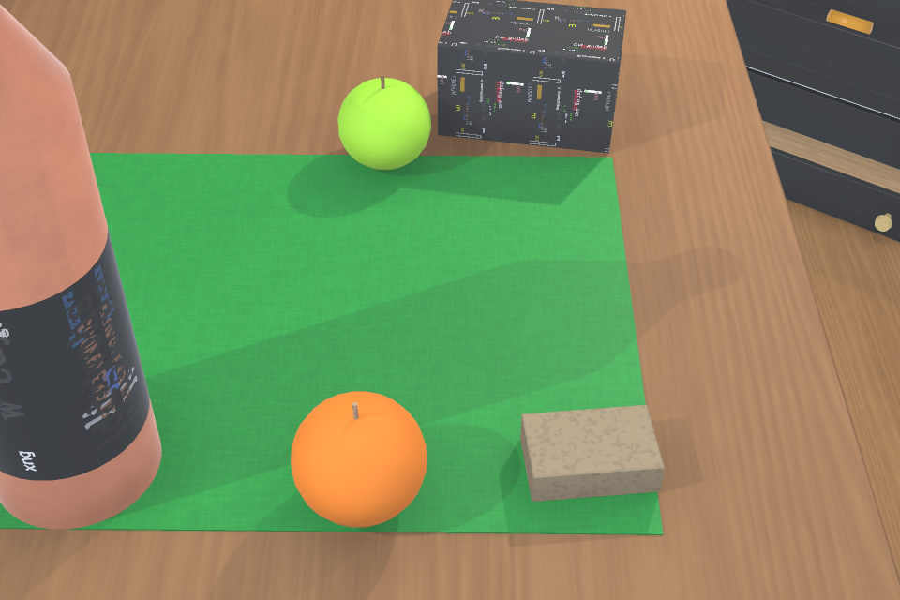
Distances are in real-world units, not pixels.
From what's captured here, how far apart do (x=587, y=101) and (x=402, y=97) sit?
0.409 feet

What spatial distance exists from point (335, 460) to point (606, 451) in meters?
0.144

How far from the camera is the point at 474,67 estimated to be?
0.837 m

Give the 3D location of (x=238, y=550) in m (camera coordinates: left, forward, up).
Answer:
(0.106, 0.631, -0.126)

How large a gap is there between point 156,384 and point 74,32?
0.390 metres

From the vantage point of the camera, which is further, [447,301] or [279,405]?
[447,301]

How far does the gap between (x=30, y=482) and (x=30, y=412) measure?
0.177ft

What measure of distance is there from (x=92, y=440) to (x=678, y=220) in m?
0.402

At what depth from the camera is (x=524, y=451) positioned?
66.7cm

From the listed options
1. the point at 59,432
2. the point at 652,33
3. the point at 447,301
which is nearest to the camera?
the point at 59,432

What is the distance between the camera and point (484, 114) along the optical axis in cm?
86.2

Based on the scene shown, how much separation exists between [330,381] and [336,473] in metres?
0.120

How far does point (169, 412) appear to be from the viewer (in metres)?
0.696

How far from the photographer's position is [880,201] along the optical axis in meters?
2.024

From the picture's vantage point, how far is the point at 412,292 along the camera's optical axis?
76.5cm

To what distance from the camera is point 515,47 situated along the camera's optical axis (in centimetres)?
82.8

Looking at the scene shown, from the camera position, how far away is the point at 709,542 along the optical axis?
635 millimetres

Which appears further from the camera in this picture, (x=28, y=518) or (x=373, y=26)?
(x=373, y=26)

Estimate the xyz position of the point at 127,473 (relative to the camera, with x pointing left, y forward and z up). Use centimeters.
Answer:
(16.3, 63.5, -8.8)

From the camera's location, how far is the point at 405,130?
2.674 feet

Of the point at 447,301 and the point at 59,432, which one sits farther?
the point at 447,301

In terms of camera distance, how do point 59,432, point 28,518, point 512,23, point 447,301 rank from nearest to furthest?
point 59,432, point 28,518, point 447,301, point 512,23

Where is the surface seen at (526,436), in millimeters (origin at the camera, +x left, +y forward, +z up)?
(-40, 657, -71)
